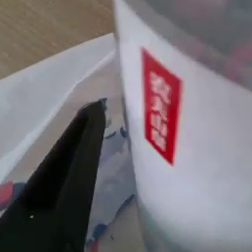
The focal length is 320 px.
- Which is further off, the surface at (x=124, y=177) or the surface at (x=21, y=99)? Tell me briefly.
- The surface at (x=124, y=177), by depth.
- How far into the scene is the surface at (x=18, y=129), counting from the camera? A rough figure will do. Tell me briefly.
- Approximately 118 mm.
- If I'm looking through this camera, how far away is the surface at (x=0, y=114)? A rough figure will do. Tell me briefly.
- Somewhere near 121 mm.
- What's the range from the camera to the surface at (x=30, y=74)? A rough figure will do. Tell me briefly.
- That's 132 mm.
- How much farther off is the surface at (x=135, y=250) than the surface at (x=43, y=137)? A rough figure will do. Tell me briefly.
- By about 31 mm.
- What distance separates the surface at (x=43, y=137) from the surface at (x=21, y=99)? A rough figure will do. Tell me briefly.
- Approximately 17 mm.
